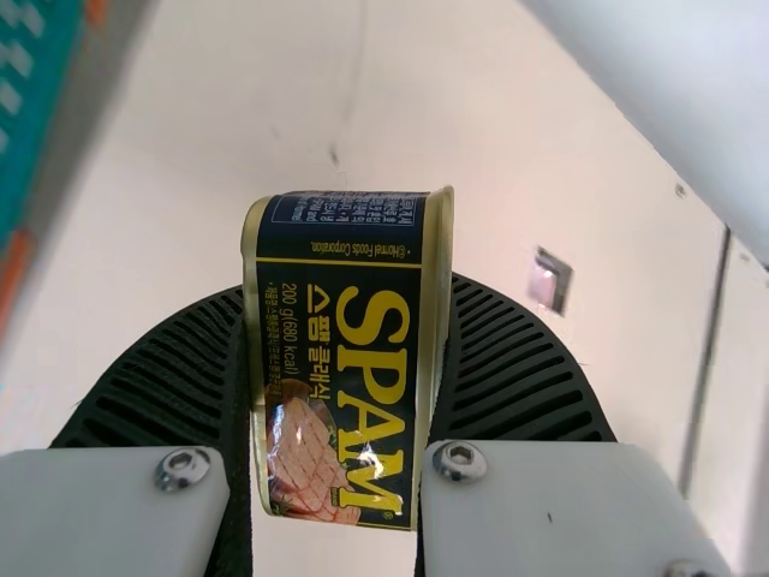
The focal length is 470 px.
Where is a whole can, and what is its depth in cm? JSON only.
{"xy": [349, 269], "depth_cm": 10.3}
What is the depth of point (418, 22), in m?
0.364
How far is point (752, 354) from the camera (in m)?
0.793
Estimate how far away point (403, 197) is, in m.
0.109
